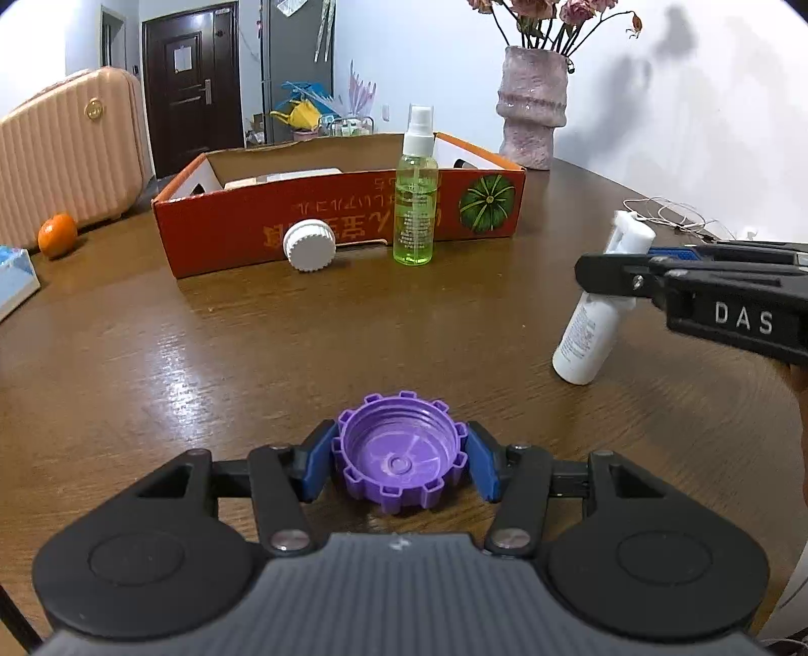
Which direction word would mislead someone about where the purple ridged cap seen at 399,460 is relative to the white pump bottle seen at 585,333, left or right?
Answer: right
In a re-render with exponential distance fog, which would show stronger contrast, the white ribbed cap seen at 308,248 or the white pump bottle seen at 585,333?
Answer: the white pump bottle
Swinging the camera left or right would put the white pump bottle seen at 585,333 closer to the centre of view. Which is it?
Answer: right
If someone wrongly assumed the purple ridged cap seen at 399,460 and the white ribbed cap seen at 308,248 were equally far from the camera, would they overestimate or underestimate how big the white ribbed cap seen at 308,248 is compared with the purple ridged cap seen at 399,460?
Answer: underestimate
